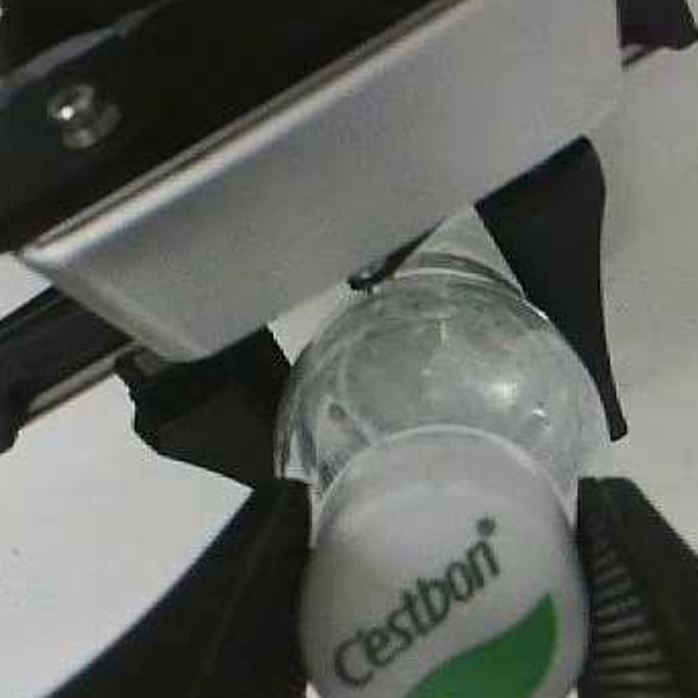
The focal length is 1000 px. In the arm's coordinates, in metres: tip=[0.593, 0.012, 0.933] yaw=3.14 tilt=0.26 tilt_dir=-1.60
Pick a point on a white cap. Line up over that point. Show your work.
White cap: pixel (435, 631)
Going straight down, the gripper lands at: (447, 555)
Gap right in the picture ≈ -0.001 m
Gap up in the picture ≈ 0.002 m
Picture right, in the arm's axes = (cos(yaw), sin(yaw)) = (cos(3.14), sin(3.14)) = (-1.000, 0.002)
Picture up, in the arm's axes = (-sin(yaw), cos(yaw)) = (-0.002, -1.000)
Move = gap right × picture right + gap up × picture up = -0.001 × (-1.000, 0.002) + 0.002 × (-0.002, -1.000) = (0.001, -0.002) m
Goal = tip + move = (0.593, 0.012) + (0.001, -0.002) = (0.594, 0.010) m
Distance to move = √(0.001² + (-0.002)²) = 0.002 m
Lined up to begin with (within 0.02 m)? 0.002 < 0.02, so yes
